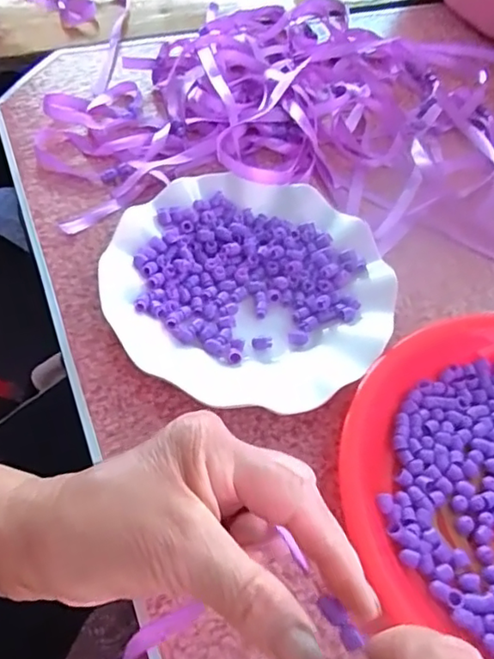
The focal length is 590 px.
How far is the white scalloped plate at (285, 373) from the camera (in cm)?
38.3
